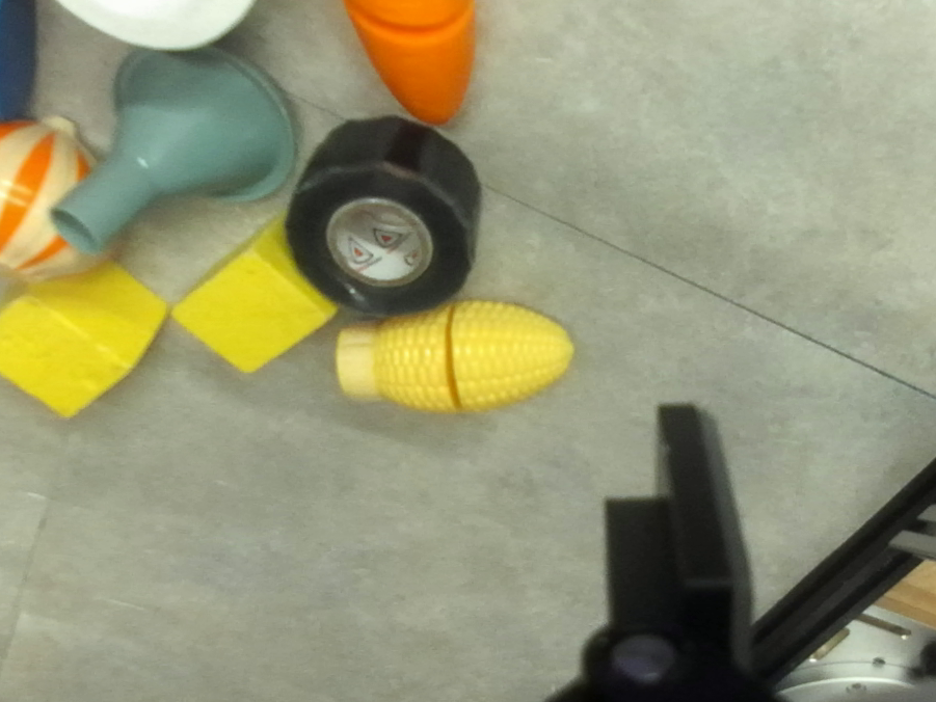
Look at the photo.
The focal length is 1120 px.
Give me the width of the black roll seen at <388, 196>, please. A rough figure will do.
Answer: Roughly 5cm.
